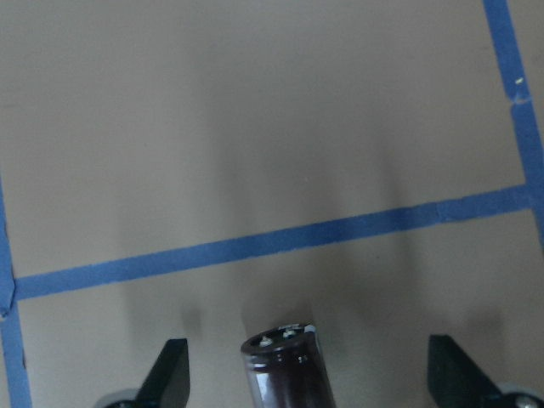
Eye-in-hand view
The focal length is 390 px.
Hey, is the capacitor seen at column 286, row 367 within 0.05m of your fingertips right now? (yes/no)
Yes
